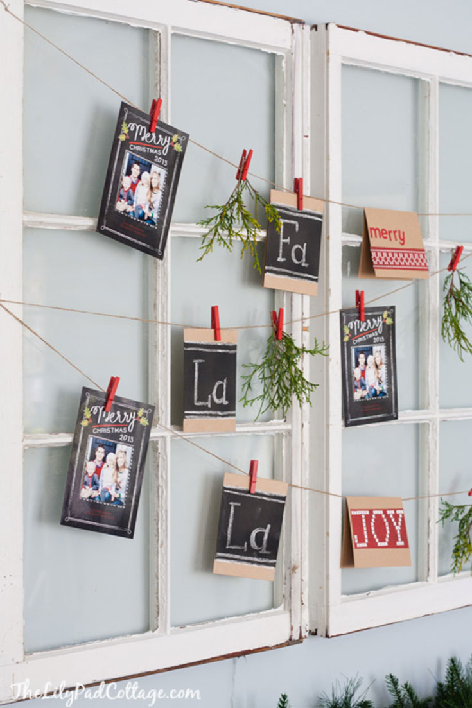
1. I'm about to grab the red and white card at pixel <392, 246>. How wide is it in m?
0.10
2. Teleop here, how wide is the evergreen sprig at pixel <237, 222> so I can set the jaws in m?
0.10
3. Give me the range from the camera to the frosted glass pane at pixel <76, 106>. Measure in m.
1.19
